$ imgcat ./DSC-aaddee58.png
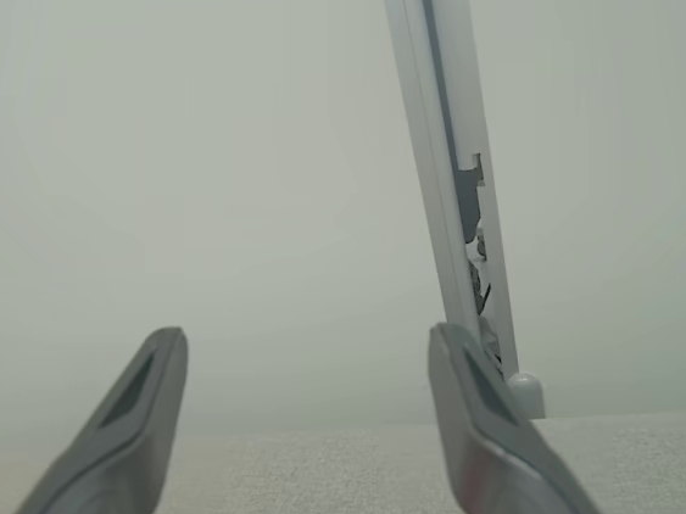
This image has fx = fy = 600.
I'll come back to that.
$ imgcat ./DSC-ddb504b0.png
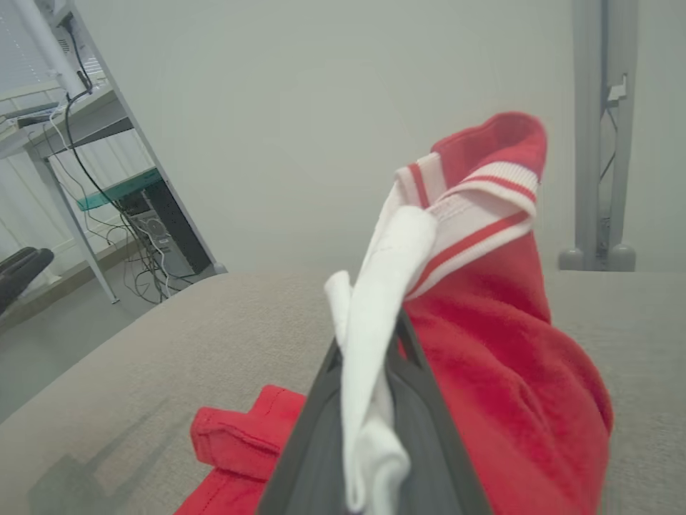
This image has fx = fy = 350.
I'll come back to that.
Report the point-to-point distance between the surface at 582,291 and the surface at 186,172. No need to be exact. 953mm
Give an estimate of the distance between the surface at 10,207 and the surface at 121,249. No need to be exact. 573mm
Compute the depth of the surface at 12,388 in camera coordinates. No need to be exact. 1284mm
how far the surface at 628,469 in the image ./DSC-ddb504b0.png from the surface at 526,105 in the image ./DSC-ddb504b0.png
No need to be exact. 519mm
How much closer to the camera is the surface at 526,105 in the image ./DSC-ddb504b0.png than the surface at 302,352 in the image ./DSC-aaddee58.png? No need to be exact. 206mm
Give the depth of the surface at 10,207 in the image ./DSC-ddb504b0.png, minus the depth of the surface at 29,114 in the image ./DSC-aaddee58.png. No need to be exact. 1321mm
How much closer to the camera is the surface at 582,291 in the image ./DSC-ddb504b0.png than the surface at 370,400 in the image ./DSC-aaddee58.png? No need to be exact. 429mm
